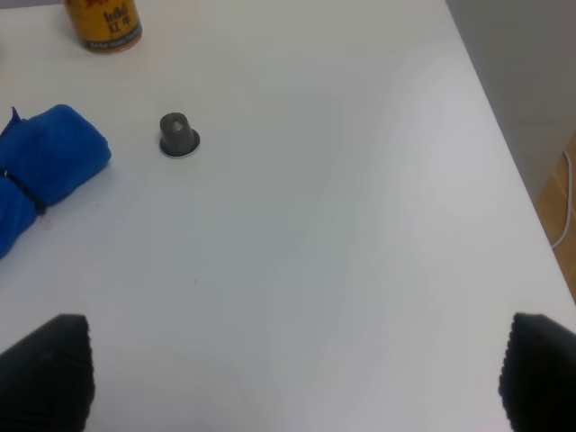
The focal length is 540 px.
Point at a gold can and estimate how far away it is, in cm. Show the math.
Pixel: (103, 23)
Edge pixels: (74, 26), (141, 26)
Apparent size = 141 - 74 = 67 px
Real size ≈ 6.4 cm
Depth = focal length · real size / apparent size = 540 · 6.4 / 67 = 51.6 cm
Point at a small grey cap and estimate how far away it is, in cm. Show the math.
Pixel: (177, 136)
Edge pixels: (179, 112), (179, 157)
Apparent size = 157 - 112 = 45 px
Real size ≈ 3.8 cm
Depth = focal length · real size / apparent size = 540 · 3.8 / 45 = 45.6 cm
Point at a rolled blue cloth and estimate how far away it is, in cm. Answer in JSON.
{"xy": [40, 172], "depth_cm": 41.7}
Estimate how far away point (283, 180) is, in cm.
44.5
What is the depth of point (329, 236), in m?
0.409
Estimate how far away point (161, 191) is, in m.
0.444
